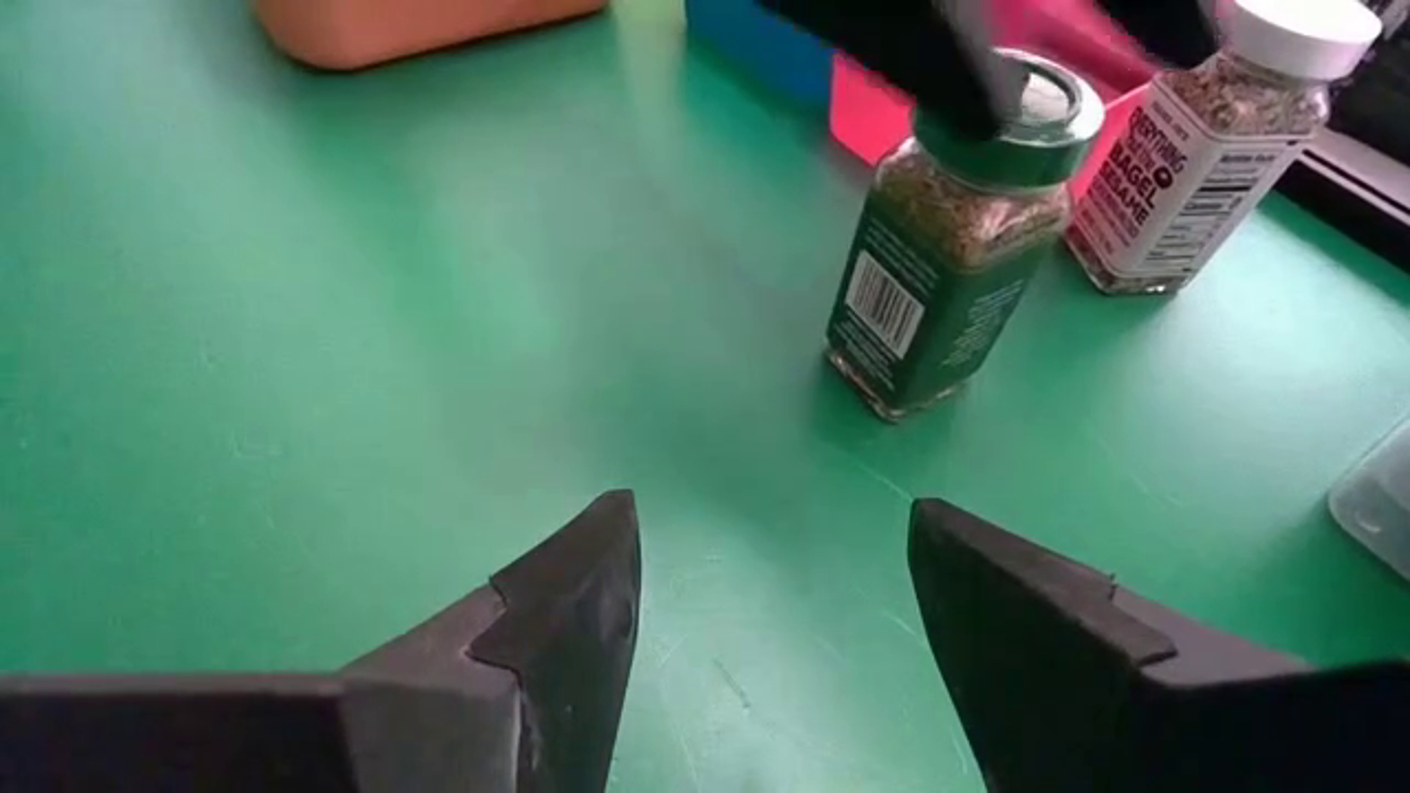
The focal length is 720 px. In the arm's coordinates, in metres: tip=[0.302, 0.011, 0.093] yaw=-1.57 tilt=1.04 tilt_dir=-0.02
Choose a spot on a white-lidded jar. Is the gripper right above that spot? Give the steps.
White-lidded jar: at (1226, 120)
Where the gripper would land: (742, 710)
Offset right in the picture ≈ 0.157 m
Offset up in the picture ≈ 0.164 m
Picture right, in the arm's axes = (cos(yaw), sin(yaw)) = (cos(-1.57), sin(-1.57)) = (0.001, -1.000)
Picture up, in the arm's axes = (-sin(yaw), cos(yaw)) = (1.000, 0.001)
Move = offset right × picture right + offset up × picture up = 0.157 × (0.001, -1.000) + 0.164 × (1.000, 0.001) = (0.164, -0.157) m
Goal = tip + move = (0.302, 0.011) + (0.164, -0.157) = (0.466, -0.146) m
Length of the move = √(0.164² + (-0.157)²) = 0.227 m
Lined up (within 0.02 m)? 0.227 ≥ 0.02, so no
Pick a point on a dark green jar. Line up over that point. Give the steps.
Dark green jar: at (966, 210)
Where the gripper would land: (742, 710)
Offset right in the picture ≈ 0.053 m
Offset up in the picture ≈ 0.099 m
Picture right, in the arm's axes = (cos(yaw), sin(yaw)) = (cos(-1.57), sin(-1.57)) = (0.001, -1.000)
Picture up, in the arm's axes = (-sin(yaw), cos(yaw)) = (1.000, 0.001)
Move = offset right × picture right + offset up × picture up = 0.053 × (0.001, -1.000) + 0.099 × (1.000, 0.001) = (0.099, -0.053) m
Goal = tip + move = (0.302, 0.011) + (0.099, -0.053) = (0.401, -0.042) m
Length of the move = √(0.099² + (-0.053)²) = 0.112 m
Lined up to begin with (within 0.02 m)? 0.112 ≥ 0.02, so no
